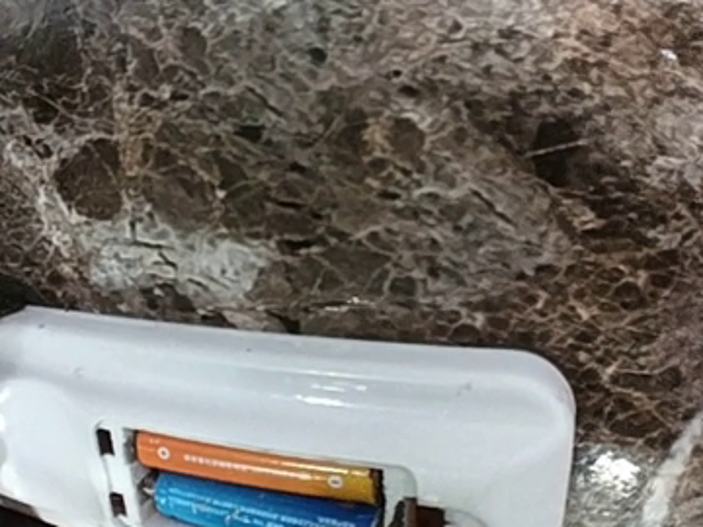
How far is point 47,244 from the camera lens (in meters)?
0.128

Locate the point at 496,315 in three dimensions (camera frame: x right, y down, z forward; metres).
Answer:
(0.023, 0.008, 0.106)

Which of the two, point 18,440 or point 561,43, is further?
point 18,440

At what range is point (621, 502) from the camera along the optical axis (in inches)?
4.26

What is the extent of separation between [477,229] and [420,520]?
0.149ft

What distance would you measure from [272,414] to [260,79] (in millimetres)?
54

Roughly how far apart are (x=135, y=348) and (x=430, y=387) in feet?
0.162

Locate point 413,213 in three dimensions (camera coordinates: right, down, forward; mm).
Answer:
(10, -8, 105)

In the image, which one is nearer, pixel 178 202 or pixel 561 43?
pixel 561 43

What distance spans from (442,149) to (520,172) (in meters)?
0.012

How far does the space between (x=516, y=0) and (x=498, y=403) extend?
5.9 centimetres

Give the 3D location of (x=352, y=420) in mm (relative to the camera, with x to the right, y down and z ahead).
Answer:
(0, 23, 97)

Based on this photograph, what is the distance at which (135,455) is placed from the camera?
0.366 feet

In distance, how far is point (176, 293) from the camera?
12.1cm

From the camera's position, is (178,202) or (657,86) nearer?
(657,86)

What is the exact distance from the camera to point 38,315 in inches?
4.69

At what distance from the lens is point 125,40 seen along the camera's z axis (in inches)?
4.35

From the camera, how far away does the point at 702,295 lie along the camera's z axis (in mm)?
95

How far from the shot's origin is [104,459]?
0.110m

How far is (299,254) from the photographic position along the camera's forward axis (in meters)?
0.112

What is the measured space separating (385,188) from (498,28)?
0.100 ft
